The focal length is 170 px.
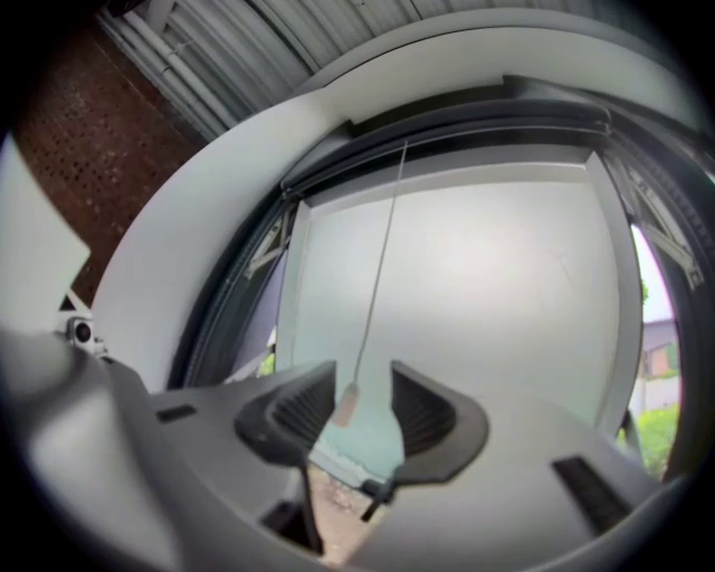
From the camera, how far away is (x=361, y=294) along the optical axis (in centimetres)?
38.1

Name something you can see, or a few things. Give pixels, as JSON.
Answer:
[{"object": "small pale toggle", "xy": [348, 406]}, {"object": "thin white pull cord", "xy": [381, 260]}]

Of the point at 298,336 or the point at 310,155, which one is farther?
the point at 310,155

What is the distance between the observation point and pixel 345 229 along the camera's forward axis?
44.8 cm

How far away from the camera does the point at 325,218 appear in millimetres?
507

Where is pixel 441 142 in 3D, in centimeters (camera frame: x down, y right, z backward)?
(-25.9, 15.2, -24.3)

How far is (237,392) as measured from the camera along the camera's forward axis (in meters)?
0.048

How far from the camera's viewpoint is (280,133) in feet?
1.610

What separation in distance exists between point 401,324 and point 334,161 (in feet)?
1.318

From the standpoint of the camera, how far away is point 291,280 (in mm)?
492

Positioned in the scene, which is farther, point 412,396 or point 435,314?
point 435,314

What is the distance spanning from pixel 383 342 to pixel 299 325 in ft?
0.900

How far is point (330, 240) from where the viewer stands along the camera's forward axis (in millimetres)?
473

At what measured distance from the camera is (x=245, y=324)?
1.349ft

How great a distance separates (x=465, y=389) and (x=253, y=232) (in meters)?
0.602

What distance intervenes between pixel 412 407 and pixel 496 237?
0.310 meters

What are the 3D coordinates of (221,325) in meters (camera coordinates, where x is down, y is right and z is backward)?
(0.110, -0.339, -0.334)
